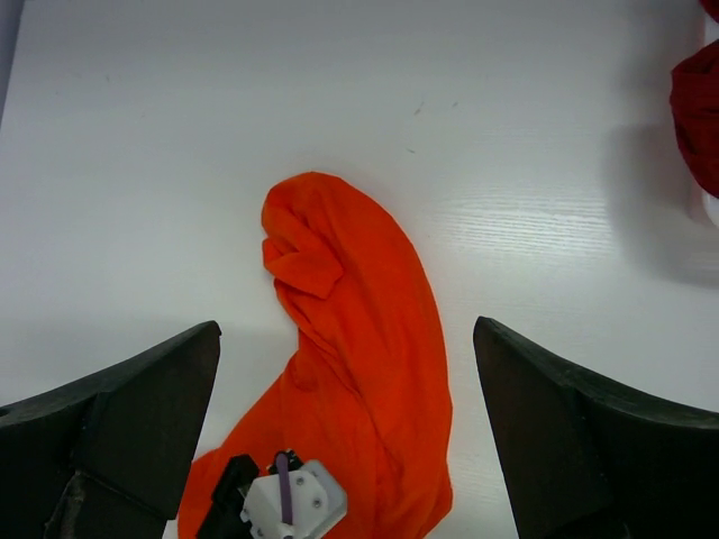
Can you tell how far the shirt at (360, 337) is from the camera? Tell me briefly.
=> It's roughly 48.2 cm from the lens.
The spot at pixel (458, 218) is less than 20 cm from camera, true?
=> no
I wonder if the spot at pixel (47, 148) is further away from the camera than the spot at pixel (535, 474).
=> yes
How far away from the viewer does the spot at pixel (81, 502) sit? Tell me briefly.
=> I'd estimate 7.7 cm.
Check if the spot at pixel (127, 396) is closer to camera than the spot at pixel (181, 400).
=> yes
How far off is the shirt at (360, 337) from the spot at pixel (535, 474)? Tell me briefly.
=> approx 38.5 cm
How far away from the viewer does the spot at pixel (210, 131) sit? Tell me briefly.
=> 59.7 cm or so.
